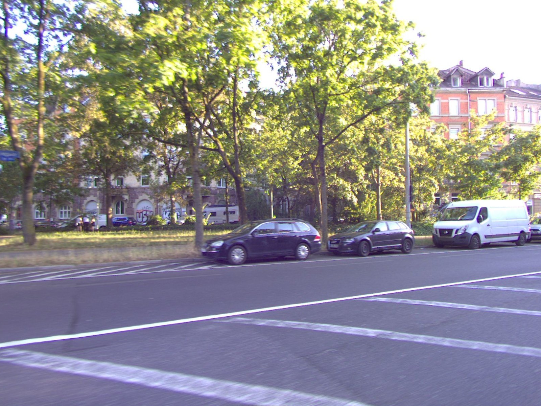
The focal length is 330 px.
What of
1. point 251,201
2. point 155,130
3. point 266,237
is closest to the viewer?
point 266,237

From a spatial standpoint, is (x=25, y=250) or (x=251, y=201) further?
(x=251, y=201)

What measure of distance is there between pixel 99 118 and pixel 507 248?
2042 centimetres

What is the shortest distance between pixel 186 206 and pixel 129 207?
732cm

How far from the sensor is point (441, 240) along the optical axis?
17189mm

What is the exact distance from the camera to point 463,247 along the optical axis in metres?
15.2

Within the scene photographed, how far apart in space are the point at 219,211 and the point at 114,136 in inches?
830

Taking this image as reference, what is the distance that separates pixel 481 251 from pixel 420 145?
1502cm

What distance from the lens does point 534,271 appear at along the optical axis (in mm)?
8483

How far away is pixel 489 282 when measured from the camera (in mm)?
7047

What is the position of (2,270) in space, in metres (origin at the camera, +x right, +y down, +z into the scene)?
(-7.29, 1.77, 8.81)

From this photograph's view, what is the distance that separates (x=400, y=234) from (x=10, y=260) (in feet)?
46.9

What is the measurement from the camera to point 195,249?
1239 cm

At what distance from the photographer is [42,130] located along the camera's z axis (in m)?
14.5

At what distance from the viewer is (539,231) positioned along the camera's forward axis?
20576 millimetres

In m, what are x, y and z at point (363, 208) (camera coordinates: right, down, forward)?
(6.78, 0.39, 24.49)

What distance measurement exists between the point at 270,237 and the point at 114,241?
767 centimetres

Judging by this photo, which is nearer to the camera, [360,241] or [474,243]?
[360,241]

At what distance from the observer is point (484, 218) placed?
1731 centimetres

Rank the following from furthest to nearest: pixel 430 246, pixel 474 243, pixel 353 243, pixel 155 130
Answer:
pixel 155 130
pixel 474 243
pixel 430 246
pixel 353 243

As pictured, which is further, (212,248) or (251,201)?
(251,201)

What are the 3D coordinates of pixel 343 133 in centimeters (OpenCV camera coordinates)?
(412, -376, 1907)

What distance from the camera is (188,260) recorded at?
11085 mm
